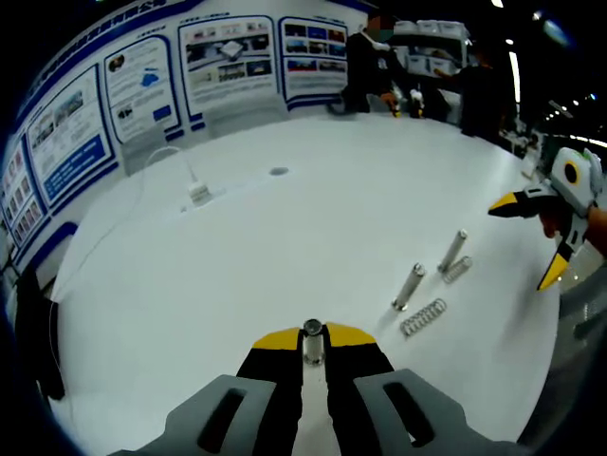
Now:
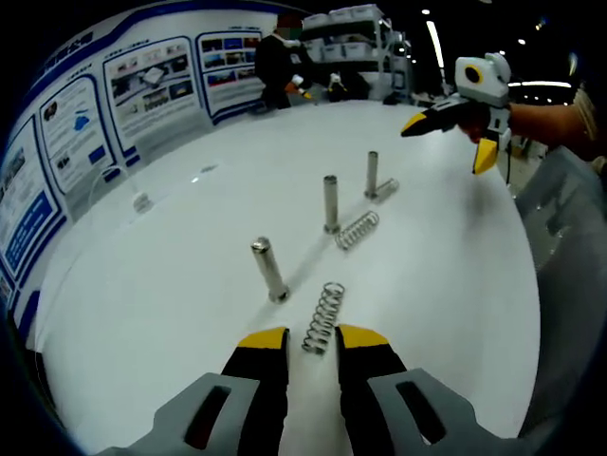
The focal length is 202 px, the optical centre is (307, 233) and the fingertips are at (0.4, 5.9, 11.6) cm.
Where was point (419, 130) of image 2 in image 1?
[505, 212]
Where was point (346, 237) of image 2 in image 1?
[411, 325]
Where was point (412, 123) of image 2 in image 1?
[501, 204]
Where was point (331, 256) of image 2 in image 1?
[391, 336]
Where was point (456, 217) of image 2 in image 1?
[509, 305]
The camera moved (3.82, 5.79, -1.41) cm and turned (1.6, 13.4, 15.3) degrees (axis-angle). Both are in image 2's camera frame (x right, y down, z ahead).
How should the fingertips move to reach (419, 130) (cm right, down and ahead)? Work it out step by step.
In image 1: (505, 212)
Lens distortion: large, but it has little effect on this depth
Without the rotation = (505, 212) rotated by (-1.6, -13.4, -15.3) degrees = (419, 183)
Parallax in y = 183 - 130 = 53 px
Pixels from centre = 183 - 233 = -50 px
Depth = (focal length * move down - pixels from centre * move ahead) / parallax = (202 * 5.79 - (-50) * (-1.41)) / 53 = (1169.58 - 70.5) / 53 = 1099.08 / 53 = 20.7 cm
Right of the camera: about 14.5 cm
Down from the camera: about -13.2 cm
Offset = (right, down, depth) - fingertips = (14.5, -13.2, 20.7) - (0.4, 5.9, 11.6) = (14.1, -19.1, 9.1) cm
Between the fingers? no
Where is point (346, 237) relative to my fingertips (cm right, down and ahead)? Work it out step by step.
In image 1: (411, 325)
Lens distortion: too large to triangulate
Depth by eye: about 19.0 cm
Right of the camera = (x - centre x) * depth / focal length = (346 - 307) * 19.0 / 202 = 3.7 cm
Down from the camera = (y - centre y) * depth / focal length = (237 - 233) * 19.0 / 202 = 0.4 cm
Offset = (right, down, depth) - fingertips = (3.7, 0.4, 19.0) - (0.4, 5.9, 11.6) = (3.3, -5.5, 7.4) cm
Between the fingers? no
